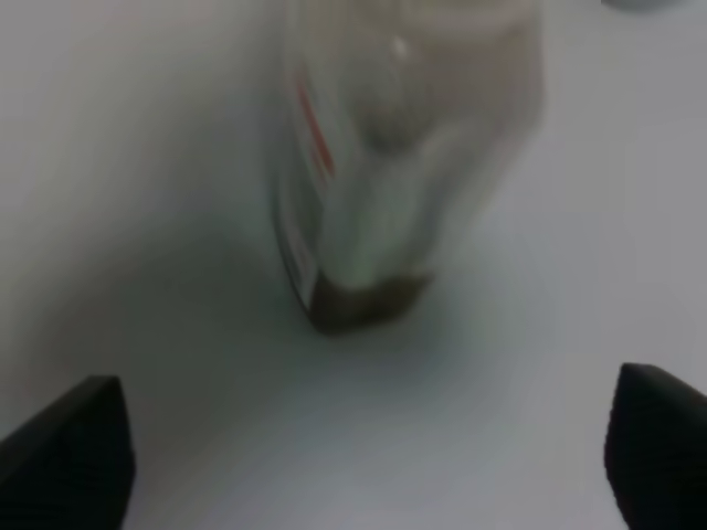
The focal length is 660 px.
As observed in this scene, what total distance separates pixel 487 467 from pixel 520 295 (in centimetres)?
6.1

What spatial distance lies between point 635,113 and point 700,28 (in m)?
0.058

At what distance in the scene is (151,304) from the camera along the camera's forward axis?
21.8 centimetres

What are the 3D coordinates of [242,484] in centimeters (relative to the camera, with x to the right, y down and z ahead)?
(-3.2, 6.4, 19.9)

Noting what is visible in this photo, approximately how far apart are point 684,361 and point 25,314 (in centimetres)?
22.1

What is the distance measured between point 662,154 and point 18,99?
0.245 meters

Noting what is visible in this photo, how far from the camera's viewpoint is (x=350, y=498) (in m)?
0.202

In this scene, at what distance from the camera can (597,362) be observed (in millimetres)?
231

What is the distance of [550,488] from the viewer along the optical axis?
0.695 feet

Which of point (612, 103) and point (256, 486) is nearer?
point (256, 486)

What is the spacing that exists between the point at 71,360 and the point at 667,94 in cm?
25.0

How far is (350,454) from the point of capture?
8.15 inches

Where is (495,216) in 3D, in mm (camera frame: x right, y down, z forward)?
(54, -20, 249)

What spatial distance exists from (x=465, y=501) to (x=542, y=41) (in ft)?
0.610

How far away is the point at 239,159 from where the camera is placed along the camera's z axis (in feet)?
0.803

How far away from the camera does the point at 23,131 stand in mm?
237

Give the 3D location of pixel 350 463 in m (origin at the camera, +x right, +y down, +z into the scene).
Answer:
(0.000, 0.060, 0.206)

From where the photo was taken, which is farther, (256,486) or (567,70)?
(567,70)

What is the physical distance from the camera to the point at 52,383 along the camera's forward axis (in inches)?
7.98

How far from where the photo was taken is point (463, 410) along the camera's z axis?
21.8cm
